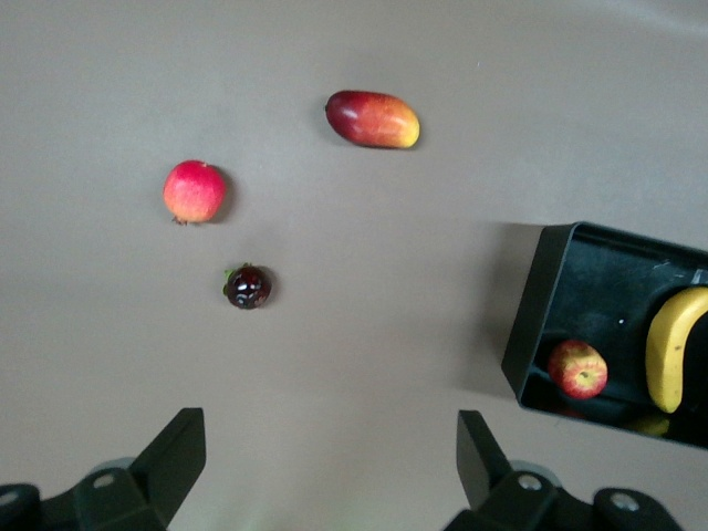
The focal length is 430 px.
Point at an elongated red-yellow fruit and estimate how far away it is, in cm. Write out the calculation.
Location: (370, 118)
Opposite edges: (327, 116), (419, 122)
Apparent size = sqrt((419 - 327)^2 + (122 - 116)^2) = 92 px
Actual size ≈ 11.6 cm
Depth = focal length * actual size / apparent size = 430 * 11.6 / 92 = 54.2 cm
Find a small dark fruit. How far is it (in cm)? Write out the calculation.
Location: (247, 288)
Opposite edges: (226, 283), (270, 289)
Apparent size = sqrt((270 - 226)^2 + (289 - 283)^2) = 44 px
Actual size ≈ 5.8 cm
Depth = focal length * actual size / apparent size = 430 * 5.8 / 44 = 56.7 cm
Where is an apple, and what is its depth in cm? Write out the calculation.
Location: (576, 365)
Opposite edges: (560, 387), (596, 351)
Apparent size = sqrt((596 - 560)^2 + (387 - 351)^2) = 51 px
Actual size ≈ 6.7 cm
Depth = focal length * actual size / apparent size = 430 * 6.7 / 51 = 56.5 cm
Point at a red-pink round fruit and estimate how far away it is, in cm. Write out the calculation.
Location: (195, 187)
Opposite edges: (177, 223), (207, 163)
Apparent size = sqrt((207 - 177)^2 + (223 - 163)^2) = 67 px
Actual size ≈ 8.6 cm
Depth = focal length * actual size / apparent size = 430 * 8.6 / 67 = 55.2 cm
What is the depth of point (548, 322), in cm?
61.9
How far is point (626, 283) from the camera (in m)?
0.607
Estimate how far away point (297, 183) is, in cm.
59.2
